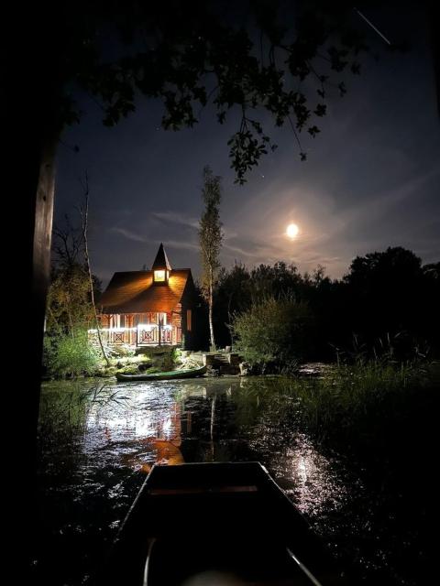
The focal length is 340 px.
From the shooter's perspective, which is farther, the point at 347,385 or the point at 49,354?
the point at 49,354

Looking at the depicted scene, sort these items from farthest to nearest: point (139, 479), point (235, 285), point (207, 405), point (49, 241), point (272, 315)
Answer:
1. point (235, 285)
2. point (272, 315)
3. point (207, 405)
4. point (139, 479)
5. point (49, 241)

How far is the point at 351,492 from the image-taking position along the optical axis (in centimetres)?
394

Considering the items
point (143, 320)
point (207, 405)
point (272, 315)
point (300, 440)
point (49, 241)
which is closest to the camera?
point (49, 241)

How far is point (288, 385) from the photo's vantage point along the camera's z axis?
8953mm

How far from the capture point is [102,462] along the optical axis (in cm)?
508

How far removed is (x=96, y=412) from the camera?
29.4 feet

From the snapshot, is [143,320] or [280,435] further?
[143,320]

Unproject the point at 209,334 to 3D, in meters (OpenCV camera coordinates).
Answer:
(-1.08, 4.27, 34.53)

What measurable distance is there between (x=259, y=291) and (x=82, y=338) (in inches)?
736

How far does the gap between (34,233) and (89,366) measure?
17.7 metres

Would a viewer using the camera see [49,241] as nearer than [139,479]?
Yes

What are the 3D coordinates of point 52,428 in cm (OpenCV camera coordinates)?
(-327, 264, 659)

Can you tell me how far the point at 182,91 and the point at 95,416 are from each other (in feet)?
25.3

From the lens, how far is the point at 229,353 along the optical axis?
18484mm

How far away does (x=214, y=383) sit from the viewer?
48.7 ft

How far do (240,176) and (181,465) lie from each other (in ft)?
10.6

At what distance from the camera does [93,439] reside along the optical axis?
6.43 m

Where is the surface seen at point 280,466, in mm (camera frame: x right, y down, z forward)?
(854, 2471, 4801)

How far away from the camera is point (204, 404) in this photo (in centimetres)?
1014

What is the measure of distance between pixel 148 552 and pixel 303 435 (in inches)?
191

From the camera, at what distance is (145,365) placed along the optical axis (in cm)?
1862

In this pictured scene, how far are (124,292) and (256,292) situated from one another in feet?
41.5
